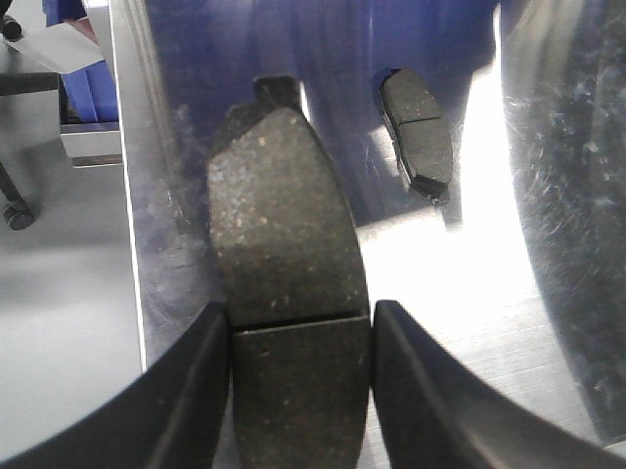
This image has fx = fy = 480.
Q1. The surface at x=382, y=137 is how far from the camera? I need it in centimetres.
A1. approximately 35 centimetres

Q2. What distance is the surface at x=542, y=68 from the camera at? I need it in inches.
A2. approximately 16 inches

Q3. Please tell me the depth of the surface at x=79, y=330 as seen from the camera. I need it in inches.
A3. approximately 43 inches

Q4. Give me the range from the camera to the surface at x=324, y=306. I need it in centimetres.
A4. approximately 12 centimetres

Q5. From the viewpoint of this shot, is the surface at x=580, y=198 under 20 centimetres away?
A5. no

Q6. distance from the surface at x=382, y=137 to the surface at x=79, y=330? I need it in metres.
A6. approximately 0.99 metres

